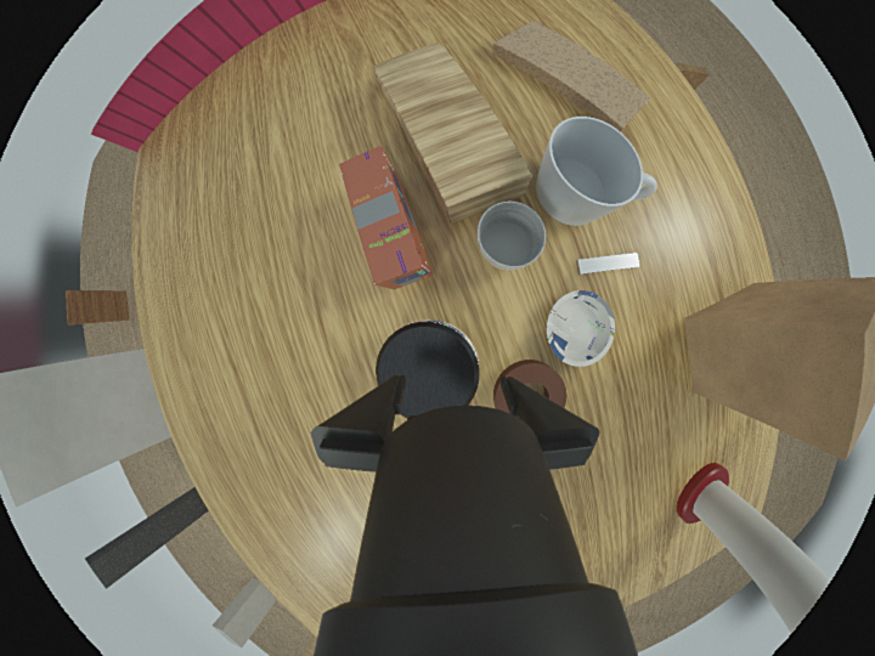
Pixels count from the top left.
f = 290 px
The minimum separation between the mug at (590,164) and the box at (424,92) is 1.0 centimetres.
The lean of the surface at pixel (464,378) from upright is 90 deg.
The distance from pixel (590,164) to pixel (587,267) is 10.3 centimetres.
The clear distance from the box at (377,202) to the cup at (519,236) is 4.4 centimetres.
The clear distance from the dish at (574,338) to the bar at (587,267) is 1.8 centimetres.
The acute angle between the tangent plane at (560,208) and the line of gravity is 4 deg.
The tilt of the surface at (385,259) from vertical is 90 deg.
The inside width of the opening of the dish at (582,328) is 5.7 centimetres.
